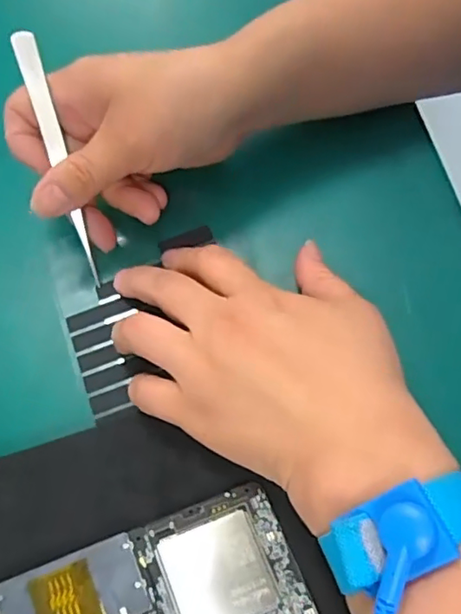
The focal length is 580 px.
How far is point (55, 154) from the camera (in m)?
0.29
